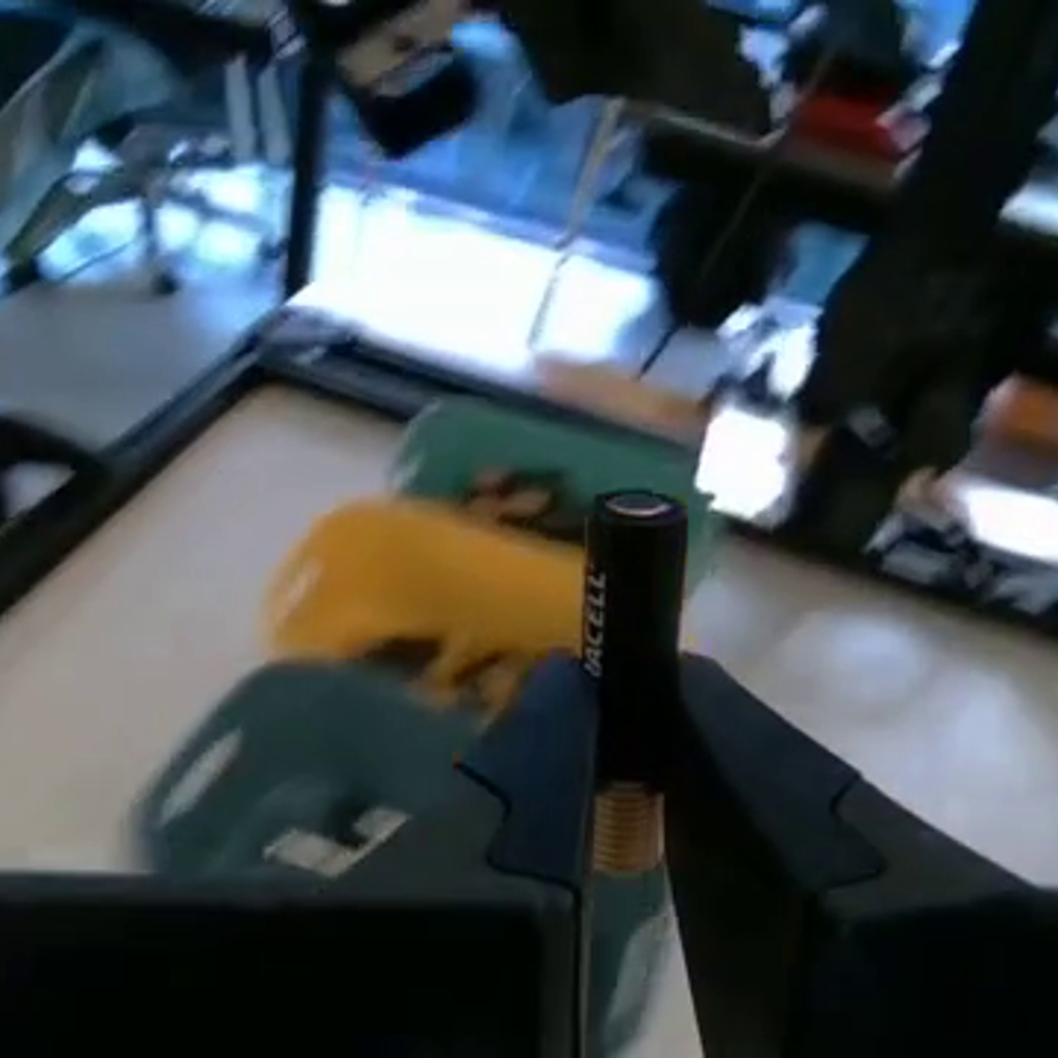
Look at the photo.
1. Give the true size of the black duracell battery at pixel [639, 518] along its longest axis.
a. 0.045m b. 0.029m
b
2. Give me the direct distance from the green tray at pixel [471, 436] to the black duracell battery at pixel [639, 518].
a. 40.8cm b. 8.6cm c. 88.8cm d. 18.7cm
a
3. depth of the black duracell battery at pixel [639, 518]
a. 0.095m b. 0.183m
a
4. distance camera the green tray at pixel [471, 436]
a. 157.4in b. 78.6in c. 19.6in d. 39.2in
c
